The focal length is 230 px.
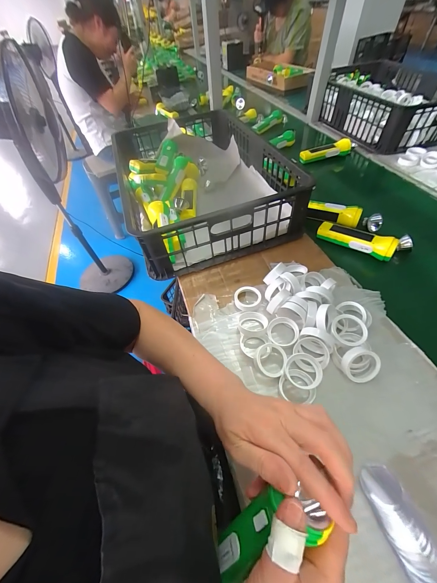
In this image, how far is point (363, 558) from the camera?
0.250 metres

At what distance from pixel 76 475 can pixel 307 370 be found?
1.046ft

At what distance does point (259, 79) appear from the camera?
4.563ft

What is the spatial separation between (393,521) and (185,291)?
1.461 ft

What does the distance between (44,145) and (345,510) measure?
1341 millimetres

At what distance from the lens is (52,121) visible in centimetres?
94.1

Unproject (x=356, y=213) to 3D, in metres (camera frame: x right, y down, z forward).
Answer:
(0.333, -0.189, 0.558)

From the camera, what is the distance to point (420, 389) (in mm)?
343

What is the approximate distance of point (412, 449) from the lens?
0.301 meters

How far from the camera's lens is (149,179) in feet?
2.083

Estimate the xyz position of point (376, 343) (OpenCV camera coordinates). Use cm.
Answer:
(26.8, 8.9, 39.1)

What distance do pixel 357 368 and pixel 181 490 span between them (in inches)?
11.68

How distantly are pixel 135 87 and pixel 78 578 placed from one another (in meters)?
1.941

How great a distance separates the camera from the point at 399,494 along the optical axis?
0.274 metres

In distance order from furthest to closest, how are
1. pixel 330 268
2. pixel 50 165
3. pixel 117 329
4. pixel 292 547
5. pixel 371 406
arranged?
pixel 50 165
pixel 330 268
pixel 371 406
pixel 117 329
pixel 292 547

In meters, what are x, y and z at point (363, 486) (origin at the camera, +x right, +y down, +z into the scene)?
(0.178, 0.238, 0.282)

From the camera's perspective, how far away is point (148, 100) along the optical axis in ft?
4.554

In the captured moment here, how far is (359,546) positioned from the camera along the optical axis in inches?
10.08

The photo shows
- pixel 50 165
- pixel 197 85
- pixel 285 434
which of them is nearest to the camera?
pixel 285 434

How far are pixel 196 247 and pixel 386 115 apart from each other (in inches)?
31.31

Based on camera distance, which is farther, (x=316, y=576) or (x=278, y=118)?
(x=278, y=118)

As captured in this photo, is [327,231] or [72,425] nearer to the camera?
[72,425]
